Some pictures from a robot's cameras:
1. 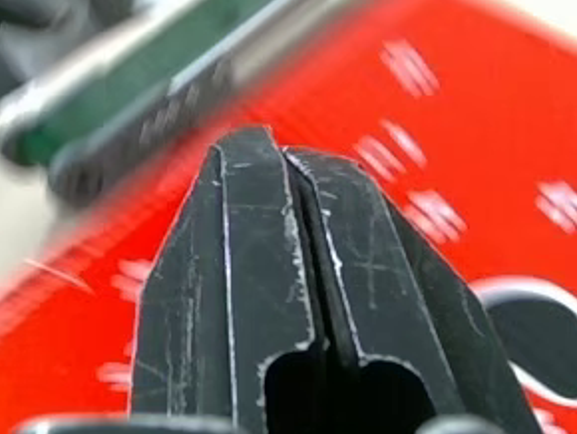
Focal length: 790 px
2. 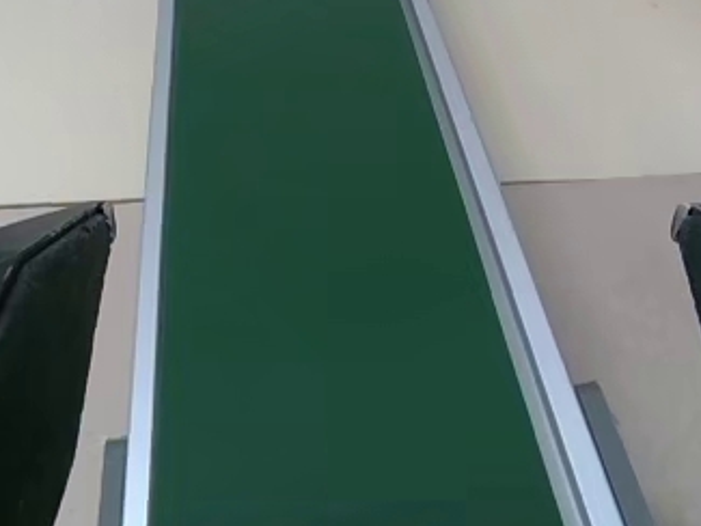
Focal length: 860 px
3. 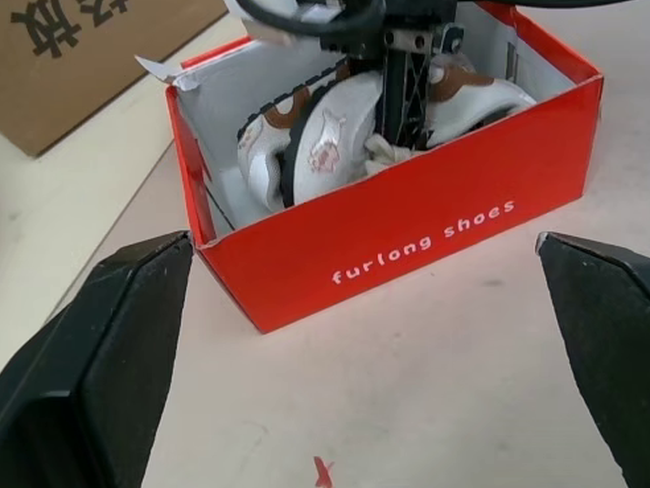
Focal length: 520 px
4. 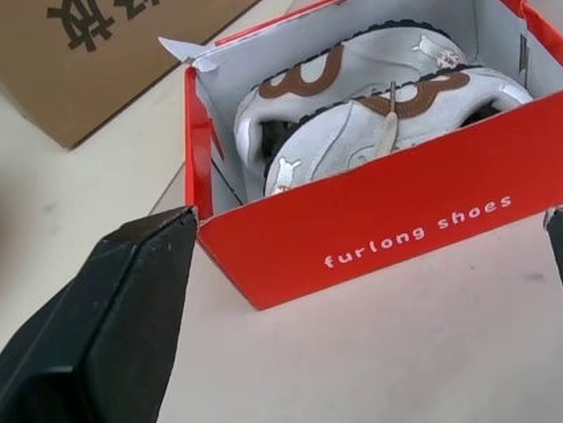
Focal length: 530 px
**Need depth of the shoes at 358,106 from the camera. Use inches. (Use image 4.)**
10.5 inches

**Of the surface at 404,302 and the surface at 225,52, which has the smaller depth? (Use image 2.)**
The surface at 404,302

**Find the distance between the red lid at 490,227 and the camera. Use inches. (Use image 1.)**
6.7 inches

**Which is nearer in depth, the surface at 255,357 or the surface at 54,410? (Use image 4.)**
The surface at 54,410

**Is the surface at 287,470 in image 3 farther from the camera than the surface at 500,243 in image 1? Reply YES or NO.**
YES

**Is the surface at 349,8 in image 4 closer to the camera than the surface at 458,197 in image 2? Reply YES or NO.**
NO

